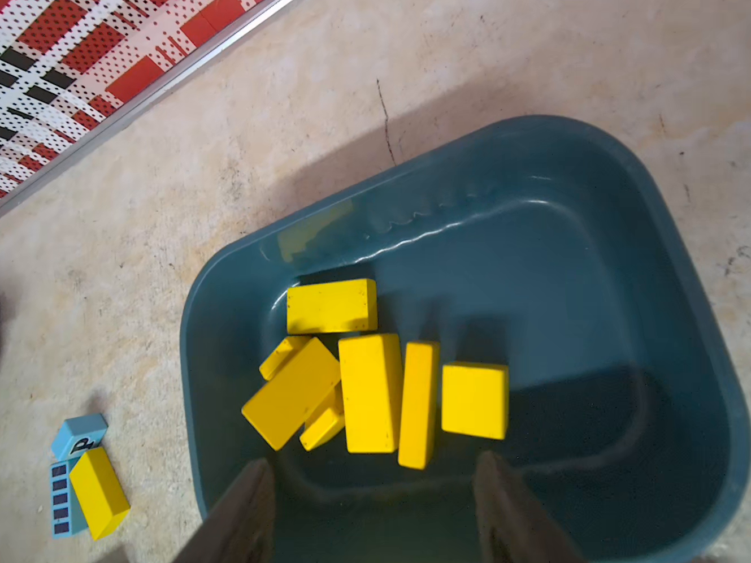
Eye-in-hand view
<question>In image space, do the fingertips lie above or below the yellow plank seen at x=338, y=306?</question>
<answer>below</answer>
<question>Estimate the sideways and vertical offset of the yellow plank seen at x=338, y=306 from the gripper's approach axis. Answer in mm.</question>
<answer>21 millimeters left, 36 millimeters down</answer>
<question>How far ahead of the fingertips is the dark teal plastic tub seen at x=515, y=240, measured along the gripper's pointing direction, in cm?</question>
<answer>approximately 13.8 centimeters</answer>
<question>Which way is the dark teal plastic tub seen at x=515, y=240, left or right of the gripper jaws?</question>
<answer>right</answer>
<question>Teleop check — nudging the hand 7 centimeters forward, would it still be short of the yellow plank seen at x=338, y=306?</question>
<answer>yes</answer>
